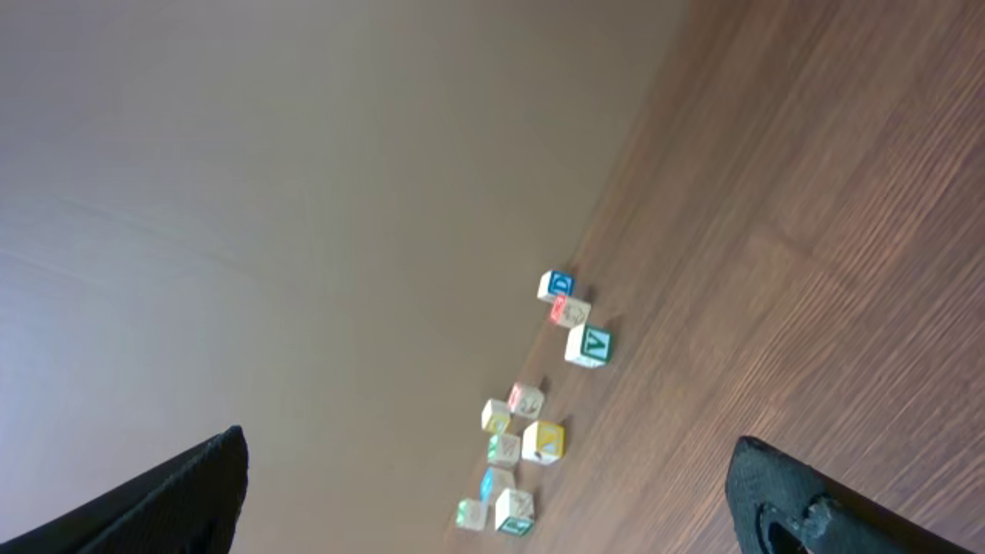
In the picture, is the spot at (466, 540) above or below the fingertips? below
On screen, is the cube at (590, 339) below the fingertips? no
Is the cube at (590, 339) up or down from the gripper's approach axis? down
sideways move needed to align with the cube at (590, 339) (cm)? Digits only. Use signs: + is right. 8.9
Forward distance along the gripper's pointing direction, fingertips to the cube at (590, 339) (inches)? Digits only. 12.2
